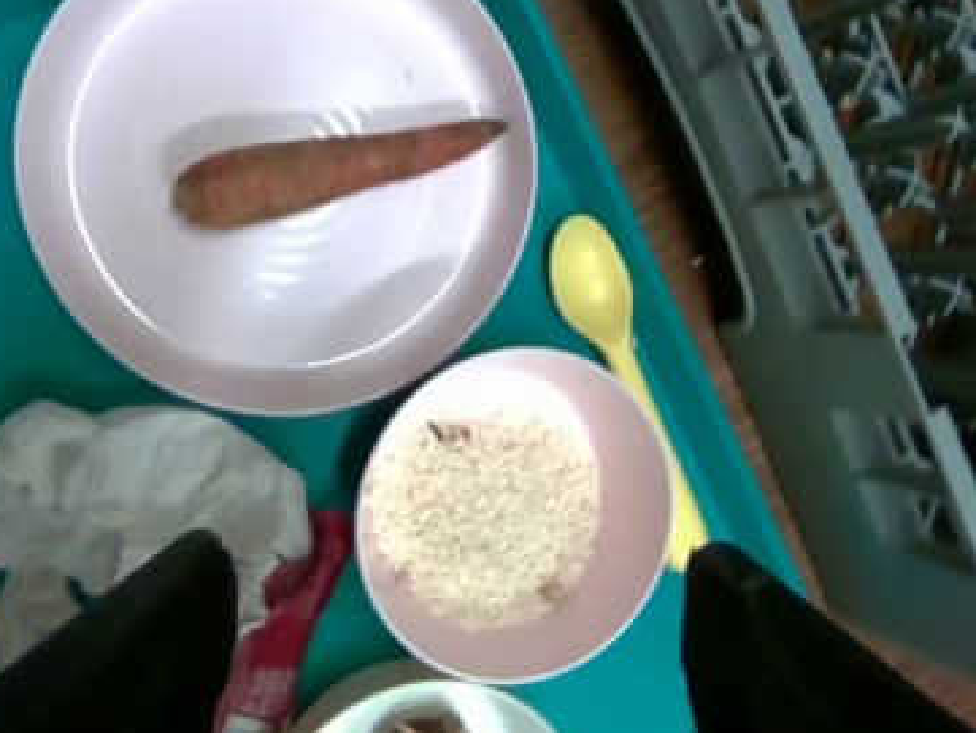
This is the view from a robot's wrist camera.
[request] Need to align with the plate at pixel (271, 22): what's my horizontal and vertical correction? [mm] Answer in JSON. Positive means left and up.
[reply] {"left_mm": 72, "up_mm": 9}
[request] Is the pointing axis of your fingers within 50 millimeters of the pink bowl at pixel (523, 380)? Answer in JSON.
[reply] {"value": false}
[request] tcp to the carrot-like stick at pixel (258, 182) along the approach axis, how far
[mm] Answer in JSON.
[reply] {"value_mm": 214}
[request] would 190 millimeters of forward travel leave the gripper short of the plate at pixel (271, 22)
Answer in JSON.
[reply] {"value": true}
[request] Checking alignment with the carrot-like stick at pixel (258, 182): does the arm go left or right? Answer in JSON.
[reply] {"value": "left"}
[request] Report the distance the pink bowl at pixel (523, 380) lies ahead of the fingertips along the gripper's heading. [mm] Answer in JSON.
[reply] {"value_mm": 214}
